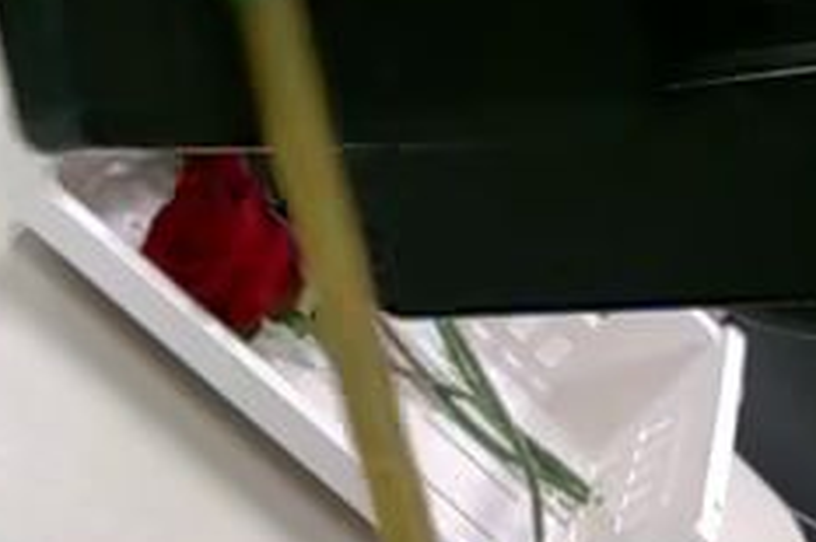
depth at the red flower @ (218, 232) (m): 0.631
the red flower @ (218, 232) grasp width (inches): 2.9
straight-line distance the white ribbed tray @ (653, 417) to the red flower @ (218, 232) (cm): 31.0
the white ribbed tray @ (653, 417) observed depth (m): 0.840
